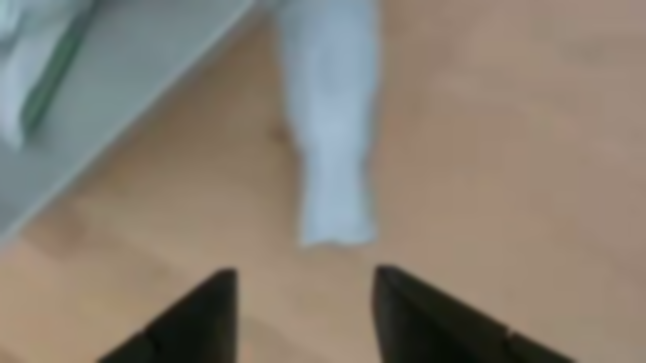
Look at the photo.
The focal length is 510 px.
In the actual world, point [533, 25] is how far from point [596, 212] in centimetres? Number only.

6.5

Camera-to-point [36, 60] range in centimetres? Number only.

17.6

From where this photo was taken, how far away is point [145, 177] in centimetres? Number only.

19.6

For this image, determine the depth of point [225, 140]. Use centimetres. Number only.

18.7

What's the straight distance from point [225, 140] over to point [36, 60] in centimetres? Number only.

7.5

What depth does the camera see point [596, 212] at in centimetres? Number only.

18.0

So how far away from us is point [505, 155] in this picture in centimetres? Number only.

17.8

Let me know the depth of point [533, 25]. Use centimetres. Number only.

16.6

